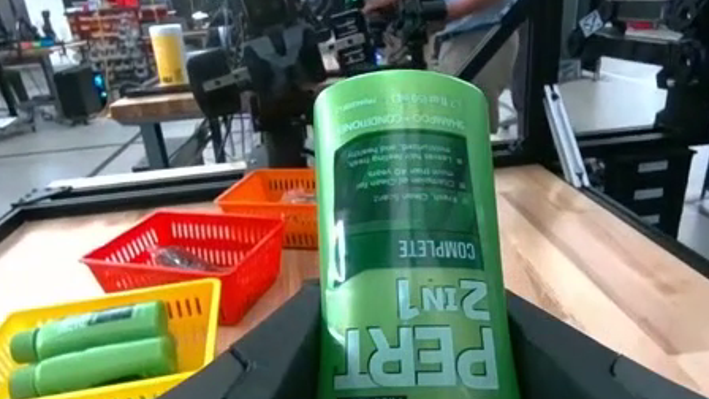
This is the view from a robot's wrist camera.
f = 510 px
Operator: ok so the green bottle @ 409,274 and point 646,387, which one is further away from the camera in this shot
Robot: The green bottle @ 409,274.
Operator: ok so point 440,160 and point 657,357, which one is further away from the camera in this shot
Robot: Point 657,357.
Operator: ok so point 157,358 and point 447,170, which one is further away from the camera in this shot
Robot: Point 157,358.
Operator: ok so point 515,398 and point 668,249, which one is further away from the camera in this shot
Robot: Point 668,249.
Operator: What is the direct line distance between the green bottle @ 409,274 and point 515,398?
Robot: 0.026 metres.
